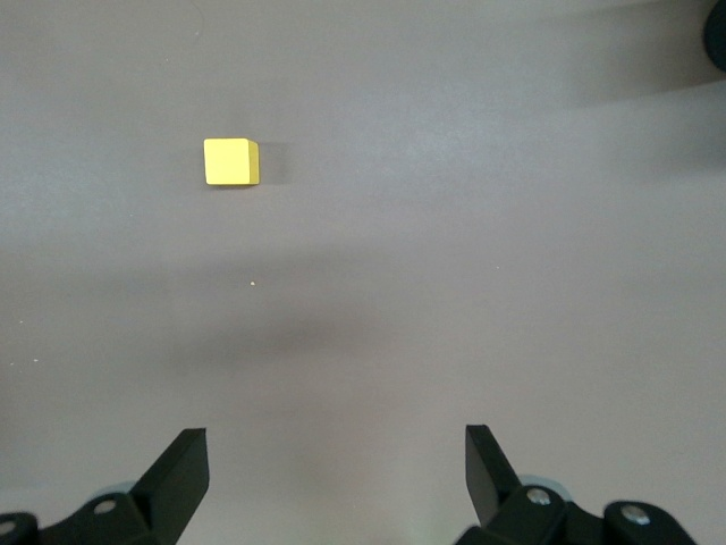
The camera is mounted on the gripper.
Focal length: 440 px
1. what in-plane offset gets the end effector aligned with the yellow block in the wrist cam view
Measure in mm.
You point straight at the yellow block after moving 135 mm left and 149 mm up.
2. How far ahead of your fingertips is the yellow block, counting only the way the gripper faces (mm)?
Along the tool axis, the yellow block sits beyond the tool tip by 341 mm.
